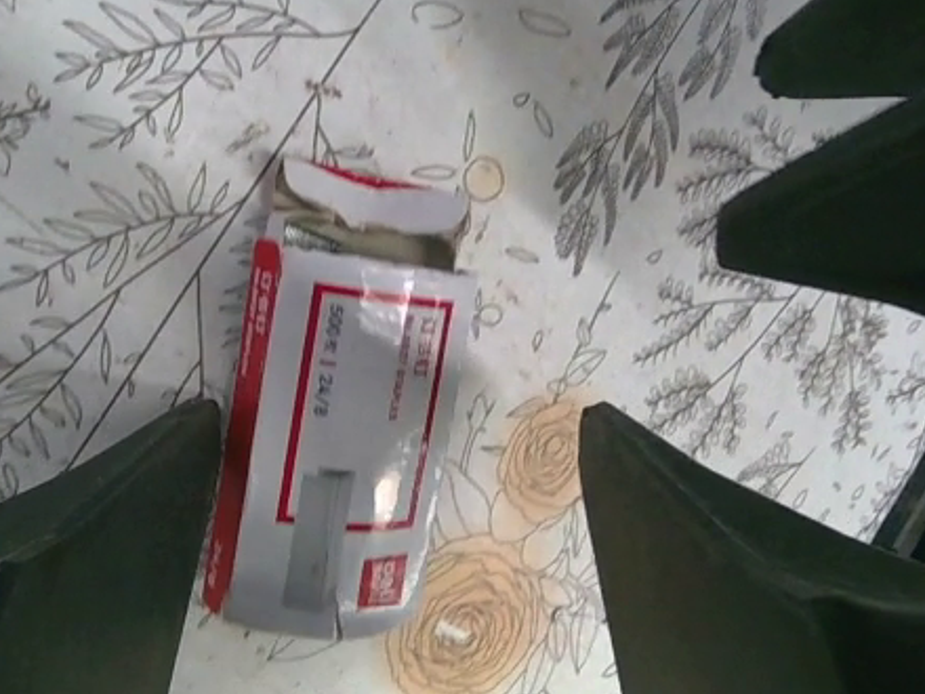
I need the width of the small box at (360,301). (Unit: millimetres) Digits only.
40
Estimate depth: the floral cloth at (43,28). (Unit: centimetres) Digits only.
13.1
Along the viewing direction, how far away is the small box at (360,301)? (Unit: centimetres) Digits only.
14.0
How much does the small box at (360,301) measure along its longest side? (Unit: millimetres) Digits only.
84
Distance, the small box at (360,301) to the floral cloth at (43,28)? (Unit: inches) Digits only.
2.7
